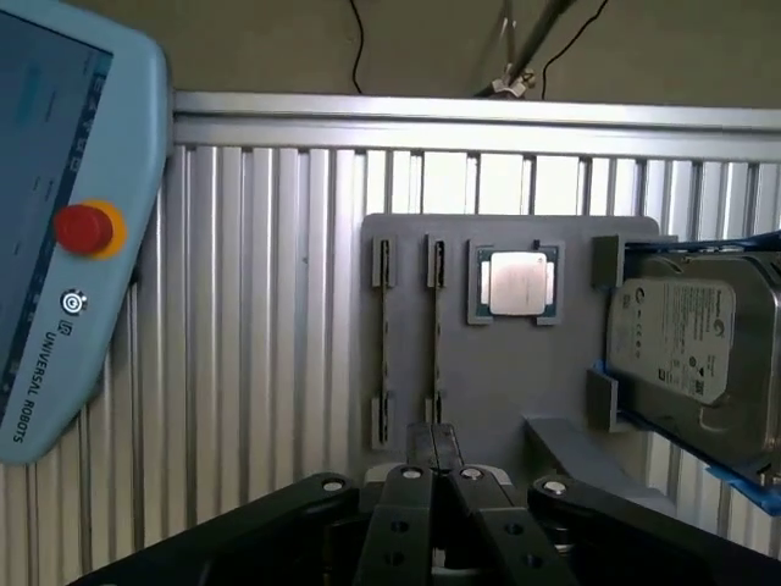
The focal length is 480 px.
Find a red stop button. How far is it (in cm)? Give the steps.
Pixel: (82, 226)
Opposite edges: (83, 204), (83, 254)
Apparent size = 254 − 204 = 50 px
Actual size ≈ 3.0 cm
Distance = focal length × actual size ÷ apparent size = 480 × 3.0 ÷ 50 = 28.8 cm
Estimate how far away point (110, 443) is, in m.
0.355
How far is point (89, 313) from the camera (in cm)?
30.5
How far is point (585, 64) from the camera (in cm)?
113.1
